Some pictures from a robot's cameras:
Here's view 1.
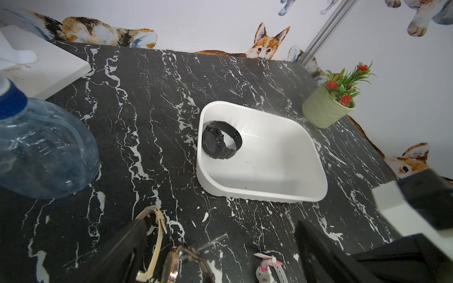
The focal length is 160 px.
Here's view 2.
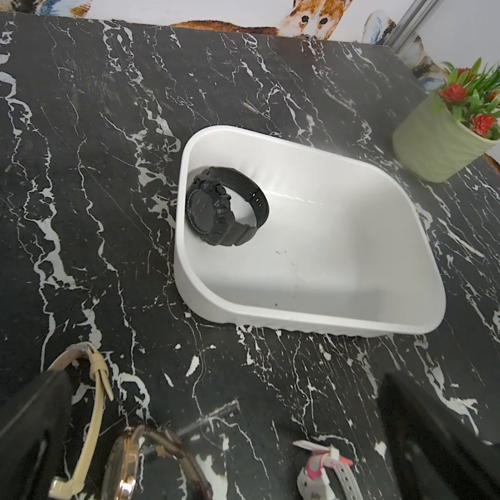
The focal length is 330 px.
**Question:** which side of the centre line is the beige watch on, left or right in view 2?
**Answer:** Left

